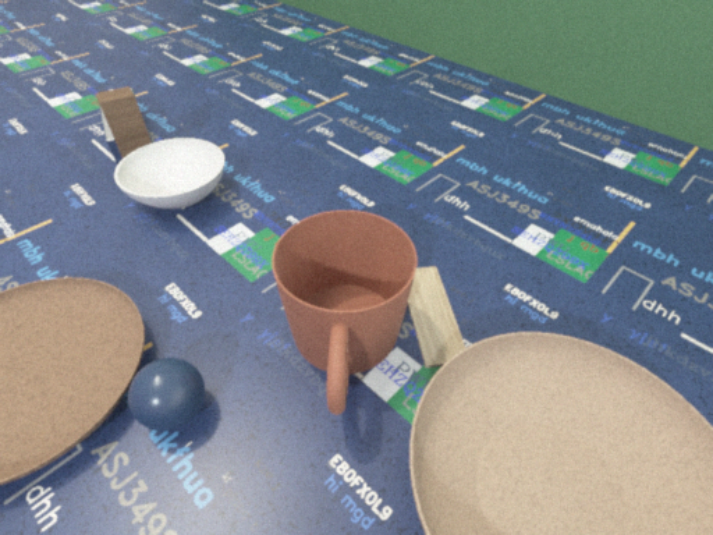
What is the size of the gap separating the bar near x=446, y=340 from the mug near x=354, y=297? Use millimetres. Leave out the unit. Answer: 12
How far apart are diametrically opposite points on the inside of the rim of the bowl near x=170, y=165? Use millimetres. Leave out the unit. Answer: 95
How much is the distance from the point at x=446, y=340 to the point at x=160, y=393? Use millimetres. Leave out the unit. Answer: 189
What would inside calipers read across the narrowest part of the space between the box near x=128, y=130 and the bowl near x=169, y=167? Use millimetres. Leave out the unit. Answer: 5
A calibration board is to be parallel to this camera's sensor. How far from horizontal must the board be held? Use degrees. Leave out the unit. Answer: 44
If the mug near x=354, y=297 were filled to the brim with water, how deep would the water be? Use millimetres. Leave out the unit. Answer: 70
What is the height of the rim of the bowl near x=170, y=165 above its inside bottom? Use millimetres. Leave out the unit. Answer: 34
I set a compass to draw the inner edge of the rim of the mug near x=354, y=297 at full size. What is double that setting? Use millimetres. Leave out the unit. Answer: 87
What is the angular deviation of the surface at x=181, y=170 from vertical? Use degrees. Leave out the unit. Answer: 49
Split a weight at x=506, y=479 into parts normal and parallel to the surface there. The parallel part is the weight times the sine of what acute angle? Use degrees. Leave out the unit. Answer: 0
